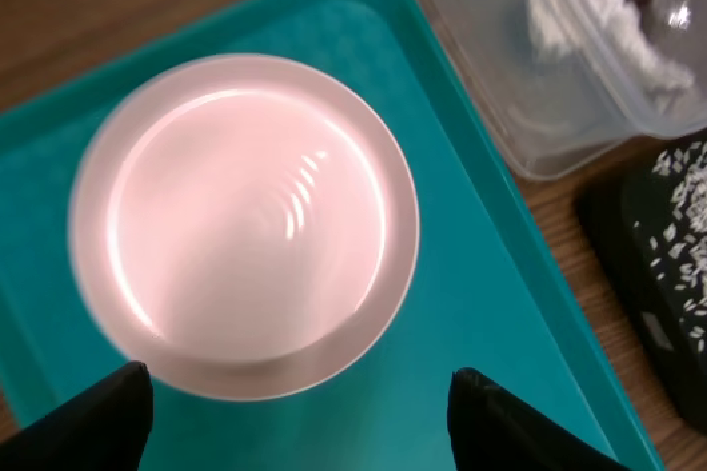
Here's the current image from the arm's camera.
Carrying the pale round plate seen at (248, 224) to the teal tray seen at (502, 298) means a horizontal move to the right in the frame.
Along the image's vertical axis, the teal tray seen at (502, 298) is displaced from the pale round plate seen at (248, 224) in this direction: down.
